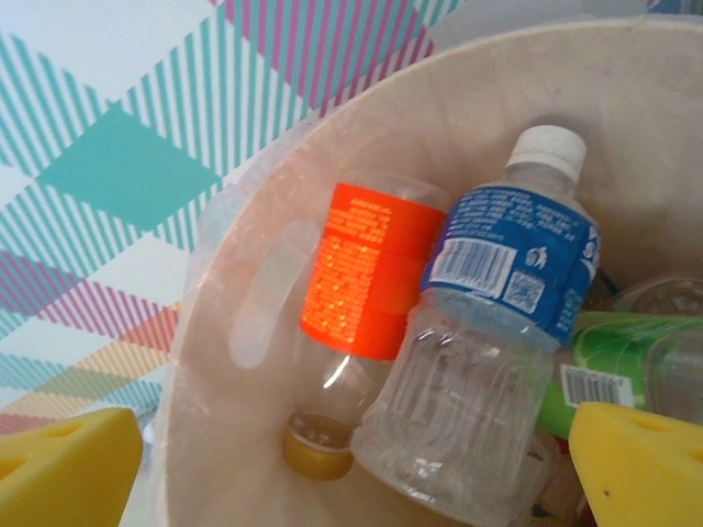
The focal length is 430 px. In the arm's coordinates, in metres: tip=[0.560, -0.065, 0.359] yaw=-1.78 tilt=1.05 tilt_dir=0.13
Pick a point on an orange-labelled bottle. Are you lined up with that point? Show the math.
Orange-labelled bottle: at (374, 286)
Spot straight below the gripper: (457, 452)
Offset right in the picture ≈ -0.029 m
Offset up in the picture ≈ 0.071 m
Picture right, in the arm's axes = (cos(yaw), sin(yaw)) = (cos(-1.78), sin(-1.78)) = (-0.208, -0.978)
Picture up, in the arm's axes = (-sin(yaw), cos(yaw)) = (0.978, -0.208)
Move = offset right * picture right + offset up * picture up = -0.029 * (-0.208, -0.978) + 0.071 * (0.978, -0.208) = (0.075, 0.014) m
New position = tip + move = (0.560, -0.065) + (0.075, 0.014) = (0.635, -0.051) m
Distance to move = sqrt(0.075^2 + 0.014^2) = 0.076 m
Lined up (within 0.02 m)? 0.076 >= 0.02, so no
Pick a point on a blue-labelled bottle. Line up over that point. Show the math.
Blue-labelled bottle: at (505, 275)
Spot straight below the gripper: (457, 452)
Offset right in the picture ≈ 0.029 m
Offset up in the picture ≈ 0.057 m
Picture right, in the arm's axes = (cos(yaw), sin(yaw)) = (cos(-1.78), sin(-1.78)) = (-0.208, -0.978)
Picture up, in the arm's axes = (-sin(yaw), cos(yaw)) = (0.978, -0.208)
Move = offset right * picture right + offset up * picture up = 0.029 * (-0.208, -0.978) + 0.057 * (0.978, -0.208) = (0.050, -0.040) m
New position = tip + move = (0.560, -0.065) + (0.050, -0.040) = (0.610, -0.105) m
Distance to move = sqrt(0.050^2 + (-0.040)^2) = 0.064 m
Lined up already (within 0.02 m)? 0.064 >= 0.02, so no
